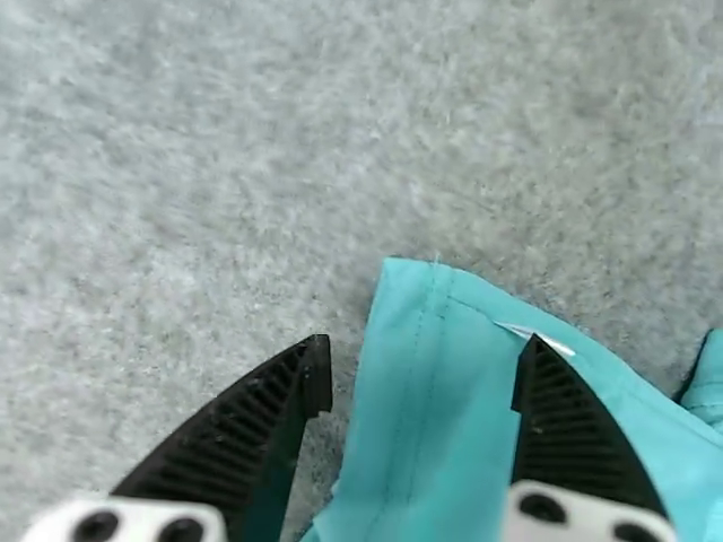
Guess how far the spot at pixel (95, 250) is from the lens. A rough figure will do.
It's about 13 centimetres away.

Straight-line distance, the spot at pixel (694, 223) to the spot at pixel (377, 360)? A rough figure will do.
Roughly 10 centimetres.

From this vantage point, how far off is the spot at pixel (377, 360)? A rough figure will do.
Its depth is about 14 centimetres.

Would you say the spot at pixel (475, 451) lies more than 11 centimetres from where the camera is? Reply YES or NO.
YES

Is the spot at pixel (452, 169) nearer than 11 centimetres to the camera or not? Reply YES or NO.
NO

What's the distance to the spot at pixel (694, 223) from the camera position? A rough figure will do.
Approximately 15 centimetres.

